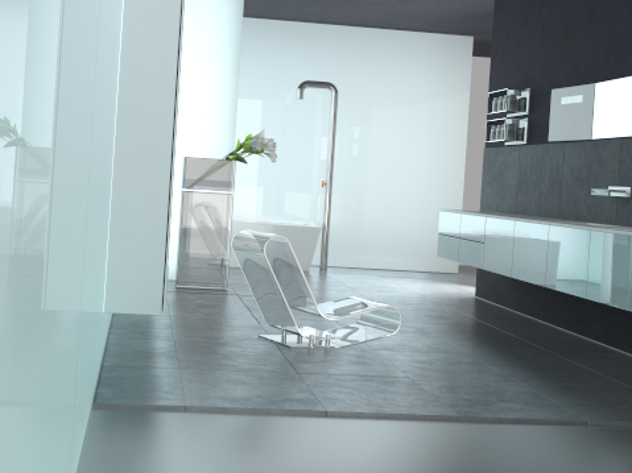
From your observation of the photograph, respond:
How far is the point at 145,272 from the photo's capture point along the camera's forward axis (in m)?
7.61

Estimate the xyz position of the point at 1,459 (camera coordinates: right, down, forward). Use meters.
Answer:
(-0.52, 0.37, 1.96)

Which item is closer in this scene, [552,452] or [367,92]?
[552,452]

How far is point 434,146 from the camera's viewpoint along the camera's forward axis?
1840 centimetres

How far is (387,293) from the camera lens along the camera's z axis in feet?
47.1

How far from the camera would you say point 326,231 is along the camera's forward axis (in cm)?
1745

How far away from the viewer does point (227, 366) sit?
314 inches

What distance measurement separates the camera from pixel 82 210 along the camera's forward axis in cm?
406

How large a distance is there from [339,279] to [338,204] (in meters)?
2.57

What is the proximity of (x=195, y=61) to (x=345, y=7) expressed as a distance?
3.17m

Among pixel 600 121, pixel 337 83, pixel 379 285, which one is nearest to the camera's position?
pixel 600 121

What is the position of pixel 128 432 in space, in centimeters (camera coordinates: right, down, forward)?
(-93, 98, 586)

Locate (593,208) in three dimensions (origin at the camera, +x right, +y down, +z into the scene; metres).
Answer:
(2.58, -0.26, 10.92)

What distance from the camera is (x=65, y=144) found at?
2980 millimetres

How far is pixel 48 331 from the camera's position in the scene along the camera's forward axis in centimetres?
281

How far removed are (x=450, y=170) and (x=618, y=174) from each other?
8.10 meters

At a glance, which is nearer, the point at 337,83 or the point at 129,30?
the point at 129,30

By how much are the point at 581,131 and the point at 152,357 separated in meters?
5.13

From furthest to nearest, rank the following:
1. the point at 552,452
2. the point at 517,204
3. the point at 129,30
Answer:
the point at 517,204
the point at 129,30
the point at 552,452

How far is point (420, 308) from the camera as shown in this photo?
12707 mm

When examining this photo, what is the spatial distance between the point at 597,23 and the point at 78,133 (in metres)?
8.48

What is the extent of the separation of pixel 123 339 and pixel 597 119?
193 inches

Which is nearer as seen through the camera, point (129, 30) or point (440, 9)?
point (129, 30)
